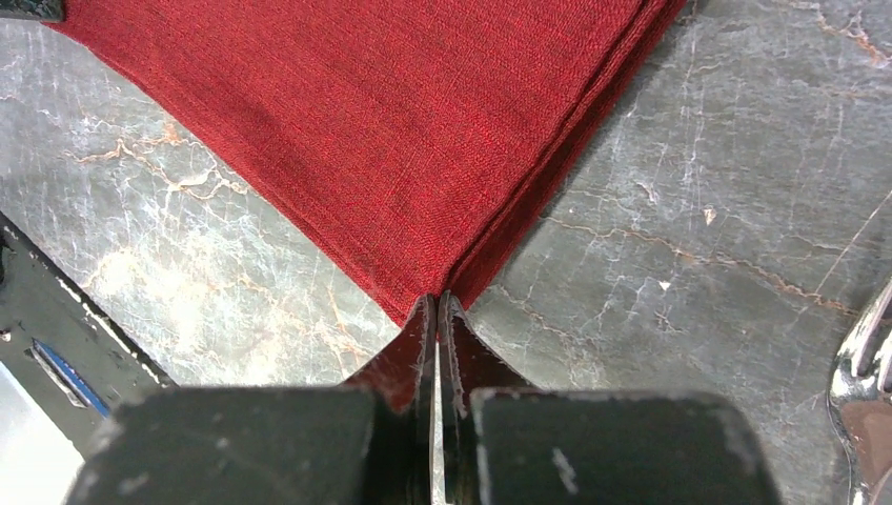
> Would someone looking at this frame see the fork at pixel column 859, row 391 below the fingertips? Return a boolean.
True
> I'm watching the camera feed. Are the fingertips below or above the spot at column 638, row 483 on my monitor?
Above
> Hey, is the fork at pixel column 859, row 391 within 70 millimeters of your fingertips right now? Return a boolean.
False
